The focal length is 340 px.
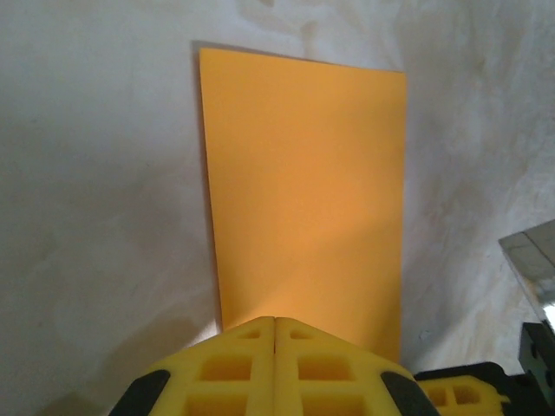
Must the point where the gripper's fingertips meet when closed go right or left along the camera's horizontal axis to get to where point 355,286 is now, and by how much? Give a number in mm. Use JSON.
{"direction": "right", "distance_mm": 34}

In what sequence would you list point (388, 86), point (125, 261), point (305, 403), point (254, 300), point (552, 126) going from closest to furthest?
point (305, 403) → point (125, 261) → point (254, 300) → point (388, 86) → point (552, 126)

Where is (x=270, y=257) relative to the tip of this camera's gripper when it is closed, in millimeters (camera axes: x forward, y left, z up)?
(16, 1, 19)

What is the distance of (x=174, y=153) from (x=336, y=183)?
6.3 cm

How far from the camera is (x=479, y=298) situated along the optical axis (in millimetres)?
238

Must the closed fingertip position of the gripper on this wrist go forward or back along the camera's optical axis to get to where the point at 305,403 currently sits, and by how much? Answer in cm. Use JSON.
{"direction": "back", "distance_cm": 3.6}

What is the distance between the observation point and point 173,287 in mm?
90

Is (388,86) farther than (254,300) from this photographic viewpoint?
Yes

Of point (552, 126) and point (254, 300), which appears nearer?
point (254, 300)

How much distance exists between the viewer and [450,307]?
207mm

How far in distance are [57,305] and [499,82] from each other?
0.821 ft

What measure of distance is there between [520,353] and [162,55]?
0.200m

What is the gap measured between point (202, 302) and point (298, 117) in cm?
6.4

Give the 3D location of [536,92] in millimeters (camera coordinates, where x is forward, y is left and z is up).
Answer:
(252, -198, 89)

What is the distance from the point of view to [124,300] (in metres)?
0.082

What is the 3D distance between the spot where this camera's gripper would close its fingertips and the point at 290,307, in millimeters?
26

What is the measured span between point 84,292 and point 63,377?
2.0 centimetres

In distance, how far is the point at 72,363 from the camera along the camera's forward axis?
3.02 inches

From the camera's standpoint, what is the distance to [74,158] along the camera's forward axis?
0.234ft

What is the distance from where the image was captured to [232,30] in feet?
0.296

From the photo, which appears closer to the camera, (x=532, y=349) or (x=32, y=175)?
(x=32, y=175)

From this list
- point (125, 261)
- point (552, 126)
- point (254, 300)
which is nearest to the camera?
point (125, 261)

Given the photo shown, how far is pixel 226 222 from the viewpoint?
0.320 ft

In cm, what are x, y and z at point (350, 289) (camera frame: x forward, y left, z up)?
(14.0, -3.2, -3.2)

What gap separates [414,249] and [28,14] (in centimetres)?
16.7

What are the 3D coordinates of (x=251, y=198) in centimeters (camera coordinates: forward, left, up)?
(10.2, 0.6, 0.4)

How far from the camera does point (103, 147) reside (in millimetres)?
75
